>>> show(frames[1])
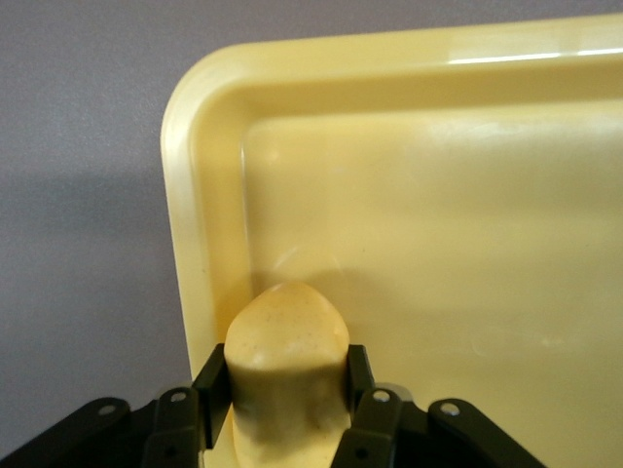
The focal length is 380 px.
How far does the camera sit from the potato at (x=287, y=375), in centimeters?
roughly 12.4 centimetres
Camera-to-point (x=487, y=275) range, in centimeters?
roughly 18.0 centimetres
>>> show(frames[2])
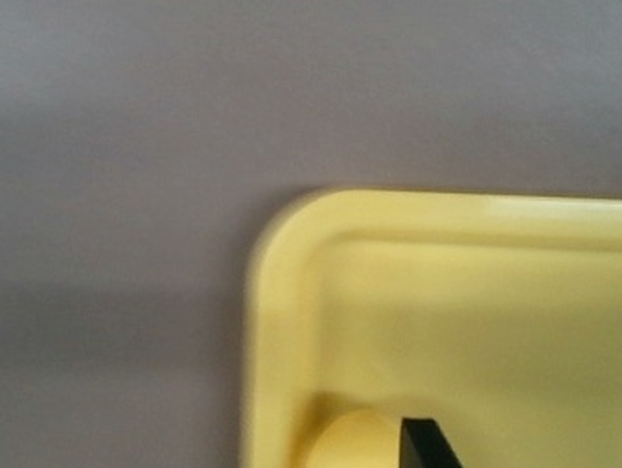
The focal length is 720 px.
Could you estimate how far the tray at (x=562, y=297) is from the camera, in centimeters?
roughly 29.7 centimetres
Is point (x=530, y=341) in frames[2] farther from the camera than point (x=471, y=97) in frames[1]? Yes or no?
yes
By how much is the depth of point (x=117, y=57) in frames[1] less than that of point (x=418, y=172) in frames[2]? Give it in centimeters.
11.1 centimetres
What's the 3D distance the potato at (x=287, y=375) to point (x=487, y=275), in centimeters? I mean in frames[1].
roughly 11.1 centimetres
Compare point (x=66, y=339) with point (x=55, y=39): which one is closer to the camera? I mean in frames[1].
point (x=55, y=39)
